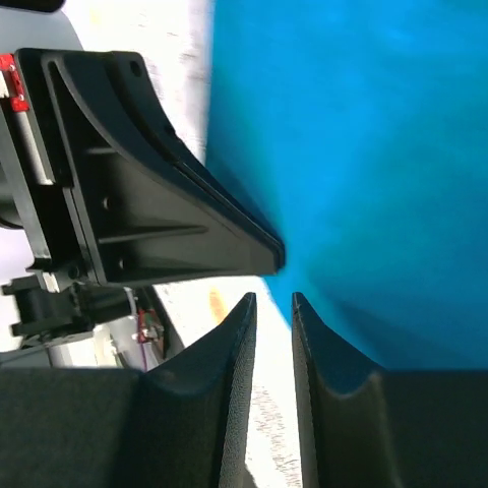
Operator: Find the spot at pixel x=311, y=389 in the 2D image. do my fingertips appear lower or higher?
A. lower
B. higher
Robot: B
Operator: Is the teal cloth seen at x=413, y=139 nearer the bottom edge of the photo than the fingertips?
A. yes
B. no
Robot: B
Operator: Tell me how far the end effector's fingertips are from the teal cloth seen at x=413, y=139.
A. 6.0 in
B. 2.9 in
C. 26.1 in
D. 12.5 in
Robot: B
